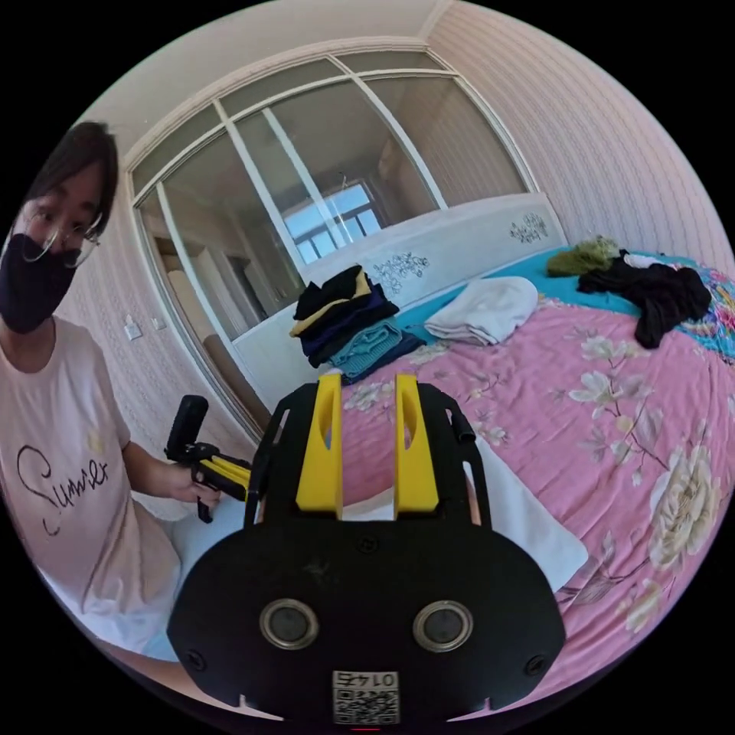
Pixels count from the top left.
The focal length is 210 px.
the point at (442,456) distance from lens (inches):
3
the point at (484,285) camera range (inches):
28
depth to the point at (429,202) (inches):
46
d(the point at (494,506), the point at (375,322)) (inches):
25
distance from camera to the point at (375,322) (inches):
29
foreground pick, the point at (524,257) vs the point at (494,506):
point at (494,506)
depth to the point at (194,352) (inches):
55
est. distance the point at (442,456) to the point at (524,257) (inches):
67
